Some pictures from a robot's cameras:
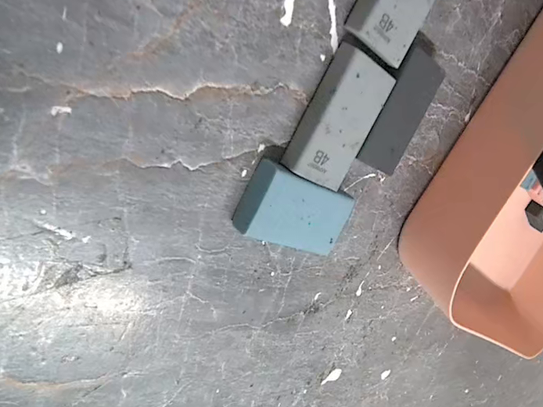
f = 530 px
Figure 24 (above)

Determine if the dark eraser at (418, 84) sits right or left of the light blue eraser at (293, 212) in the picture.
right

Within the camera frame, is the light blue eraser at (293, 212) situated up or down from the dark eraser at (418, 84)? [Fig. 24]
down

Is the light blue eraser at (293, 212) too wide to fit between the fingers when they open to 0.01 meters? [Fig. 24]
yes

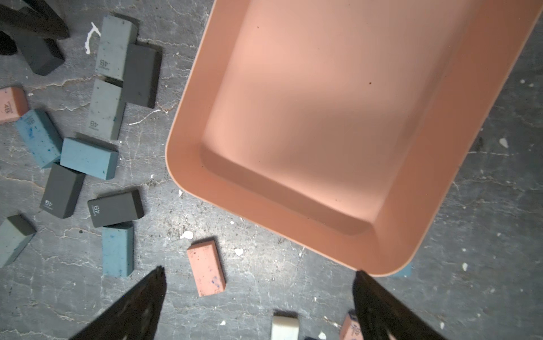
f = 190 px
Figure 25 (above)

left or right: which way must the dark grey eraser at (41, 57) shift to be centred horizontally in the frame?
right

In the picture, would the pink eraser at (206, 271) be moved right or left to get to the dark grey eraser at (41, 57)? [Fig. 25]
left

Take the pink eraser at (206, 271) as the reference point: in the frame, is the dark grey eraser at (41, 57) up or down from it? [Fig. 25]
up

